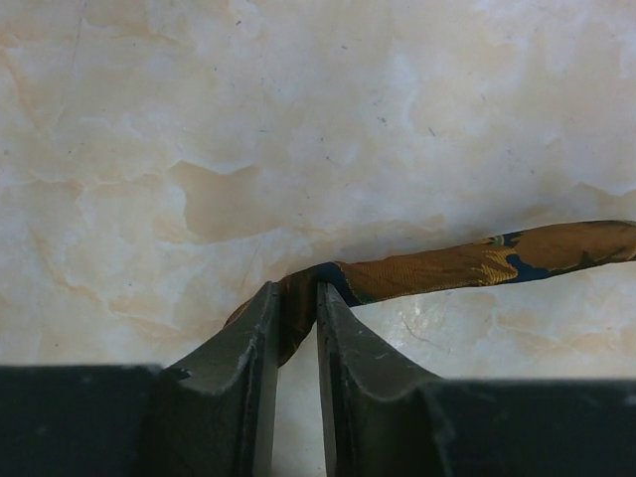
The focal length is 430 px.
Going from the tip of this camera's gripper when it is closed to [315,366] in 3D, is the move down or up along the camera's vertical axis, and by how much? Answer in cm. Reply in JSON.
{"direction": "down", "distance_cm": 3.0}

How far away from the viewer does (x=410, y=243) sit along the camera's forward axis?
0.532 feet

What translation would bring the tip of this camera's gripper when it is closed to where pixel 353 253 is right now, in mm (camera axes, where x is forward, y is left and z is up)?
(11, -20, 14)

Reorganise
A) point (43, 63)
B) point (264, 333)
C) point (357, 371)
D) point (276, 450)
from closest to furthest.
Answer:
point (357, 371)
point (264, 333)
point (43, 63)
point (276, 450)

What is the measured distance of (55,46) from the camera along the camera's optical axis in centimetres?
14.2

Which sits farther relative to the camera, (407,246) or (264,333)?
(407,246)

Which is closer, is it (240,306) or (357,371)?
(357,371)

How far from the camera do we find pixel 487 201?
0.163m

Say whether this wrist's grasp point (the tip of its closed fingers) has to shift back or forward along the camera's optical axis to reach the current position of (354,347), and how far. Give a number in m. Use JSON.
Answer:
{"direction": "back", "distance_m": 0.058}

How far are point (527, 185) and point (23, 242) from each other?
186 millimetres

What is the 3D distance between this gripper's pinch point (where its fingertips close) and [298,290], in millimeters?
7

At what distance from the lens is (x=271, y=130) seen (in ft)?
0.499

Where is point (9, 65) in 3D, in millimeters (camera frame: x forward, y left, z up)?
(141, 106, 60)

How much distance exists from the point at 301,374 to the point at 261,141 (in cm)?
8.9

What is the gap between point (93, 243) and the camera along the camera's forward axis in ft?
0.496

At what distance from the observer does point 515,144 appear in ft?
0.528

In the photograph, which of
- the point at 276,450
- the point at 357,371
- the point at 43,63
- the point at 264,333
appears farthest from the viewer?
the point at 276,450

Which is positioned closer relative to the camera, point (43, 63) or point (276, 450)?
point (43, 63)

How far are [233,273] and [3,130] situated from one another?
9.5cm

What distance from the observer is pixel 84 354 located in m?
0.156

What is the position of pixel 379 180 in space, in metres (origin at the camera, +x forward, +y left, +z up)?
(0.158, -0.022, 0.021)

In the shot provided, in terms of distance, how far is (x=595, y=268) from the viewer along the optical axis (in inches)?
6.70

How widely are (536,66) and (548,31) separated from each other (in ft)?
0.041

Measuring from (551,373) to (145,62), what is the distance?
193 millimetres

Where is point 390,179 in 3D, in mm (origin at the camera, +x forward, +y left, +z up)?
(158, -26, 22)

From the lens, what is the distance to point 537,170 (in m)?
0.163

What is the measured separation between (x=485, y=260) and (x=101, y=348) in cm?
14.3
